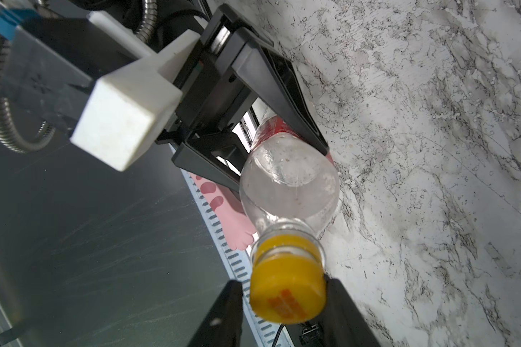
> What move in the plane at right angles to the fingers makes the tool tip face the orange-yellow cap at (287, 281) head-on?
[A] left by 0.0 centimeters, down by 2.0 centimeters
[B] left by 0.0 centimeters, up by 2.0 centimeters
B
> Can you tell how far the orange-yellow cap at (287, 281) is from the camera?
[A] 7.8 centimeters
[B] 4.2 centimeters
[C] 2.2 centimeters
A
